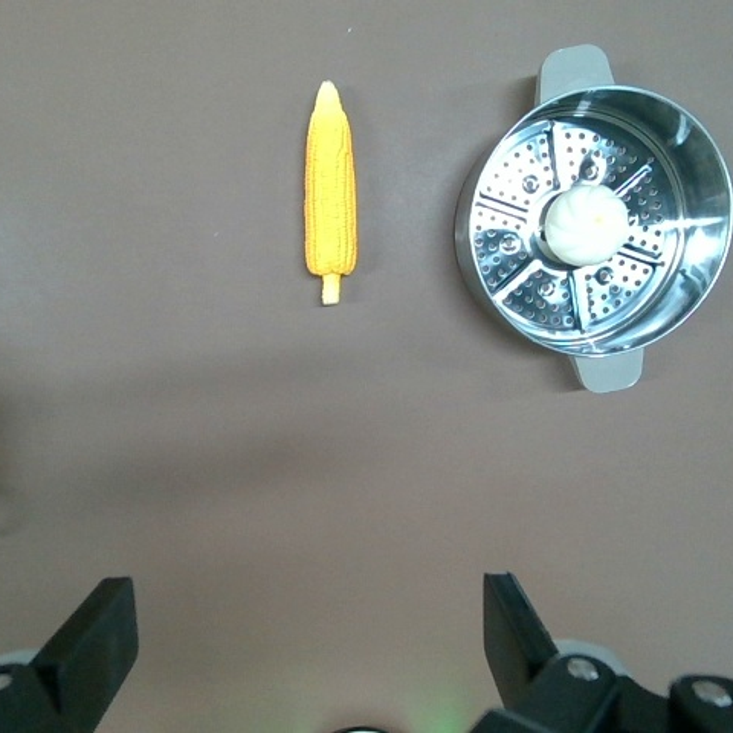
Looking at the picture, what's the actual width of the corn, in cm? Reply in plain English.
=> It measures about 4.7 centimeters.
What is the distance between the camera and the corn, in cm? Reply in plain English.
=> About 55.7 centimeters from the camera.
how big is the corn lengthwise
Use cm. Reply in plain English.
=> I'd guess 21.1 centimeters.
